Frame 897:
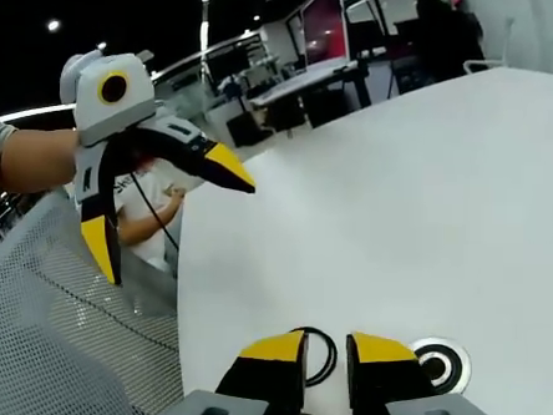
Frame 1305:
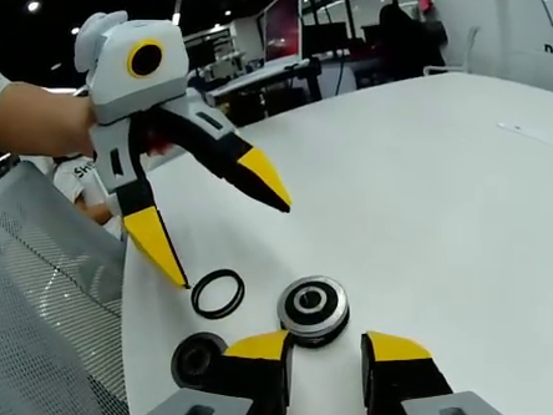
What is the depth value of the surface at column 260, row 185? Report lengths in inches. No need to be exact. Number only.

7

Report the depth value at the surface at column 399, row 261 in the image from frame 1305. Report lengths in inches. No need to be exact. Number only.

7

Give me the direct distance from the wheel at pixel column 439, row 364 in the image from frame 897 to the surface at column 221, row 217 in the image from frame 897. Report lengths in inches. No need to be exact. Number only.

13

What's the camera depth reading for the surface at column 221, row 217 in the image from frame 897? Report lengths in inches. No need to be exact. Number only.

15

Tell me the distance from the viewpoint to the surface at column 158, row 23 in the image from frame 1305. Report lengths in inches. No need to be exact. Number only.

5

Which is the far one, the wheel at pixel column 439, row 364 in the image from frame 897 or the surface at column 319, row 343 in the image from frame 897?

surface at column 319, row 343 in the image from frame 897

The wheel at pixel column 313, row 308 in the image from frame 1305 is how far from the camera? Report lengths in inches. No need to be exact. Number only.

5

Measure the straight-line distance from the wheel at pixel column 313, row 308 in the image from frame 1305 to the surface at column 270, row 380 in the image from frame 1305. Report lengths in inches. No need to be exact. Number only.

3

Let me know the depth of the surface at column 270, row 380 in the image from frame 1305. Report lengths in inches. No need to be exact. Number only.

3

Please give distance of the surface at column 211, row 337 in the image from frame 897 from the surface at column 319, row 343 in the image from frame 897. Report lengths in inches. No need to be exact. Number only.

4

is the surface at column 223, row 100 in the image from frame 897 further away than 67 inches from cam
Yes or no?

Yes

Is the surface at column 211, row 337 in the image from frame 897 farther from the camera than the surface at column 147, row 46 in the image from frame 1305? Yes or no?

Yes

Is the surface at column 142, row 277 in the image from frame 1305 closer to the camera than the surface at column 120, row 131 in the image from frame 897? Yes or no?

No

